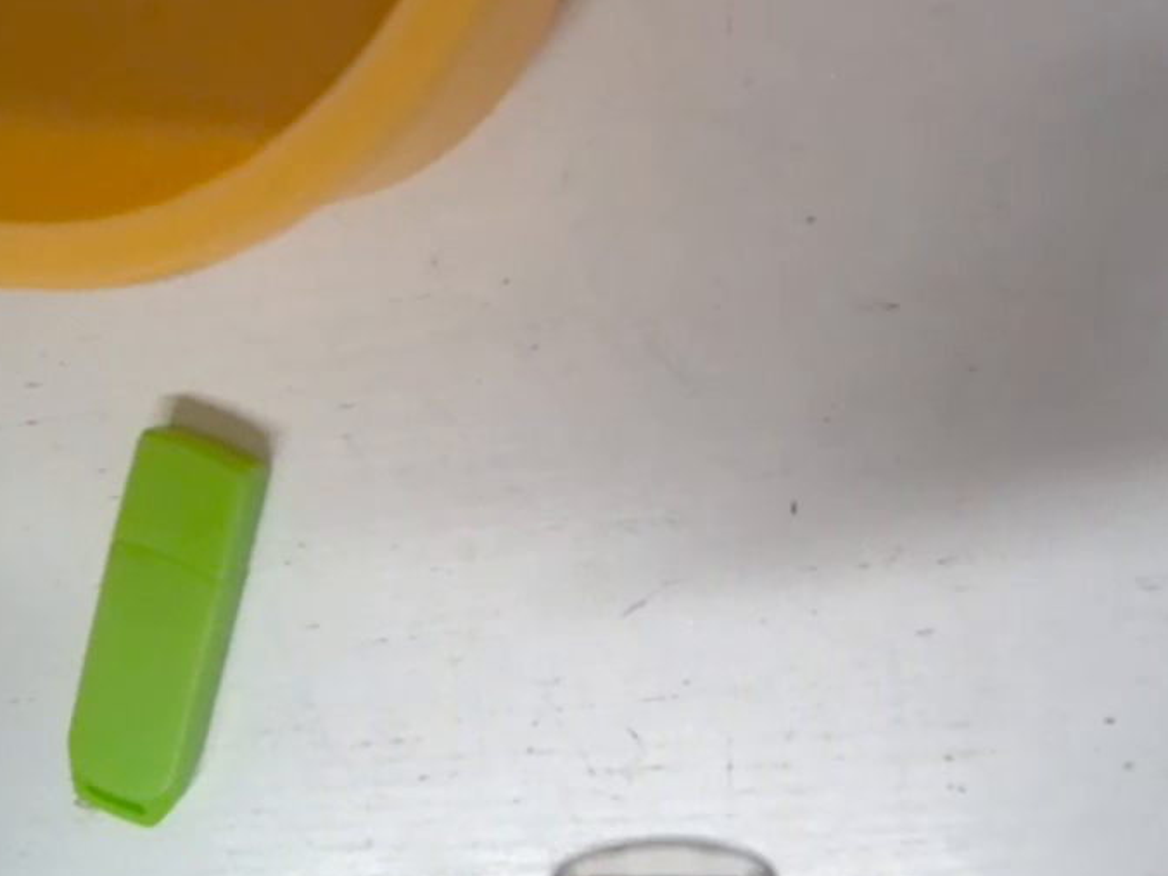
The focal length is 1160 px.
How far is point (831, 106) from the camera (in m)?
0.155
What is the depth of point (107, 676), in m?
0.175
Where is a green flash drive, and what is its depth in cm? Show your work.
Pixel: (180, 555)
Edge pixels: (116, 814), (208, 438)
Apparent span = sqrt((208 - 116)^2 + (814 - 438)^2) = 387 px
Physical span ≈ 5.7 cm
Distance from the camera = focal length * physical span / apparent span = 1160 * 5.7 / 387 = 17.1 cm
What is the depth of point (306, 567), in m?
0.176
